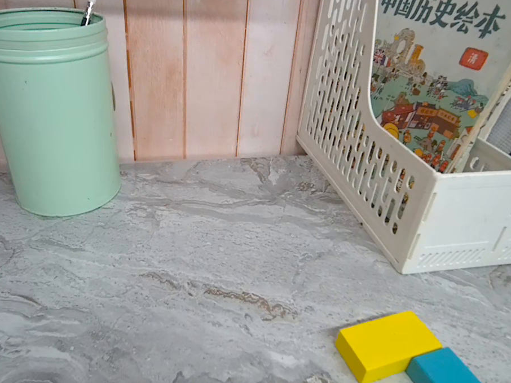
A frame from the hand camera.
Whats the length of the yellow block at (379, 346)
Answer in centimeters. Leave out the unit.
6.2
What depth would a depth sensor at the camera report for the teal block at (439, 372)? Answer in centimeters. Leave out the unit.
22.9
Estimate depth: the yellow block at (379, 346). Answer in centimeters. Leave out the unit.
24.2
